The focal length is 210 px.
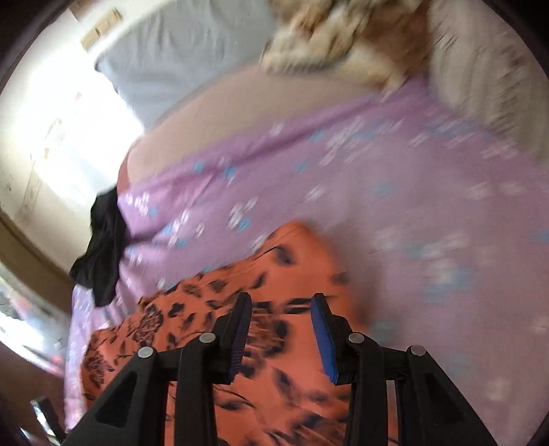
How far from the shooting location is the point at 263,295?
0.195 m

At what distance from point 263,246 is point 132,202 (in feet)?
1.337

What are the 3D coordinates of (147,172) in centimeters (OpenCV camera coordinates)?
(-29.6, -15.7, 39.1)

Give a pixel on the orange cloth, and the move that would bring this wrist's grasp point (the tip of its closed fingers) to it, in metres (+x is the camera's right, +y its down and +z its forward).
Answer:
[275,274], offset (-0.004, -0.005, 0.067)

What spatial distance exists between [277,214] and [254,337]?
16.8 centimetres

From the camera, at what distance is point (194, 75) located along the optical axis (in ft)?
1.223

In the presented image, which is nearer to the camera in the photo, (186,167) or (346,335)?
(346,335)

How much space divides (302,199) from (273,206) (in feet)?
0.145

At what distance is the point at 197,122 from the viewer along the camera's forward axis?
367mm

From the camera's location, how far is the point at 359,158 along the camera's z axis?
0.276 m

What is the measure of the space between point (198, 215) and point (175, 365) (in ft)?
1.107

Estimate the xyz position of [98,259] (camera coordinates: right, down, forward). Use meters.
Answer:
(-0.477, 0.047, 0.406)

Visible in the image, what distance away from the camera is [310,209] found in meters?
0.265

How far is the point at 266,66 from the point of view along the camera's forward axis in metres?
0.322

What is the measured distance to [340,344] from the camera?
7.4cm

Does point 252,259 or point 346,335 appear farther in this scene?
point 252,259

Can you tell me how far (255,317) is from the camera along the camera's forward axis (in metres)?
0.183

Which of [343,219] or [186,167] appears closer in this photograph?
[343,219]
